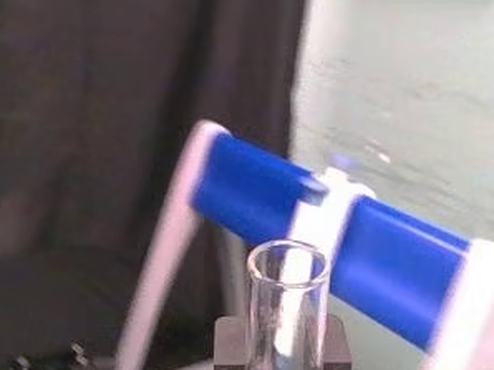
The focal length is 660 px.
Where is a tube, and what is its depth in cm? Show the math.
Location: (287, 271)
Endpoints: (248, 355), (319, 356)
Apparent size = √((319 - 248)² + (356 - 355)²) = 71 px
Physical size ≈ 1.5 cm
Distance = focal length · physical size / apparent size = 660 · 1.5 / 71 = 13.9 cm
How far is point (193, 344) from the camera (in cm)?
72.5
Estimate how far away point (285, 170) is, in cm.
49.0
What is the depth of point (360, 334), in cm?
96.2
